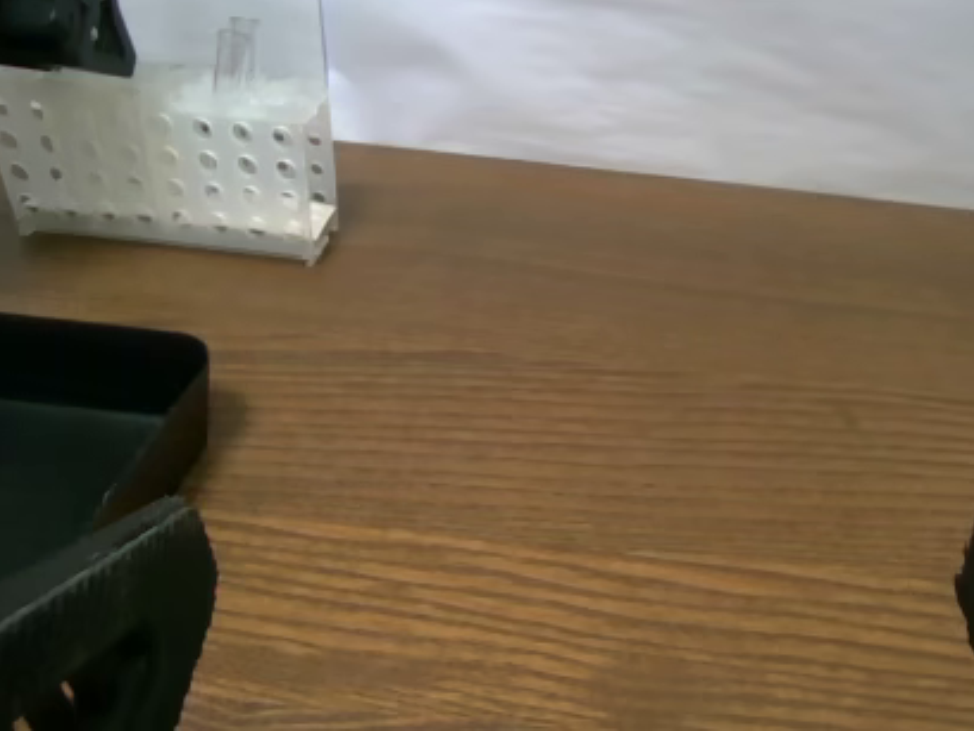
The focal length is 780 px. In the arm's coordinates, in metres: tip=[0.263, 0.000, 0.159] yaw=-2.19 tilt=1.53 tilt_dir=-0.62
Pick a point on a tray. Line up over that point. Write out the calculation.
Tray: pixel (20, 422)
Going straight down, the gripper lands: below the picture
Error right in the picture ≈ -0.234 m
Error up in the picture ≈ 0.189 m
Picture right, in the arm's axes = (cos(yaw), sin(yaw)) = (cos(-2.19), sin(-2.19)) = (-0.580, -0.814)
Picture up, in the arm's axes = (-sin(yaw), cos(yaw)) = (0.814, -0.580)
Move = error right × picture right + error up × picture up = -0.234 × (-0.580, -0.814) + 0.189 × (0.814, -0.580) = (0.290, 0.081) m
Goal = tip + move = (0.263, 0.000) + (0.290, 0.081) = (0.553, 0.081) m
Length of the move = √(0.290² + 0.081²) = 0.301 m
Lined up already (within 0.02 m)? 0.301 ≥ 0.02, so no
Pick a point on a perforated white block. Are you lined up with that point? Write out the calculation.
Perforated white block: pixel (146, 160)
Going straight down, the gripper lands: below the picture
Error right in the picture ≈ -0.251 m
Error up in the picture ≈ 0.353 m
Picture right, in the arm's axes = (cos(yaw), sin(yaw)) = (cos(-2.19), sin(-2.19)) = (-0.580, -0.814)
Picture up, in the arm's axes = (-sin(yaw), cos(yaw)) = (0.814, -0.580)
Move = error right × picture right + error up × picture up = -0.251 × (-0.580, -0.814) + 0.353 × (0.814, -0.580) = (0.433, 0.000) m
Goal = tip + move = (0.263, 0.000) + (0.433, 0.000) = (0.696, 0.000) m
Length of the move = √(0.433² + 0.000²) = 0.433 m
Lined up (within 0.02 m)? 0.433 ≥ 0.02, so no
